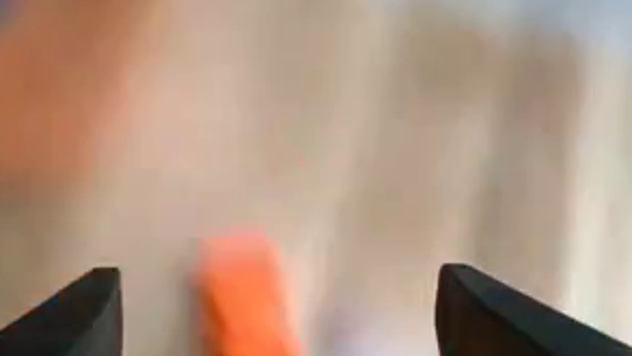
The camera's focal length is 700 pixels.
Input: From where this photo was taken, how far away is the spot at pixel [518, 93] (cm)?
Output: Measured from the camera, the spot at pixel [518, 93] is 26.1 centimeters away.
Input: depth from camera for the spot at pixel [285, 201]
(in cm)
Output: The scene depth at the spot at pixel [285, 201] is 23.6 centimeters.
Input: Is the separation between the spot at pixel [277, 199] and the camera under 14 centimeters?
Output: No.
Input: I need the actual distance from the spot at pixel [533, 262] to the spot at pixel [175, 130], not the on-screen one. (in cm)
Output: Between the spot at pixel [533, 262] and the spot at pixel [175, 130], the distance is 12.7 centimeters.
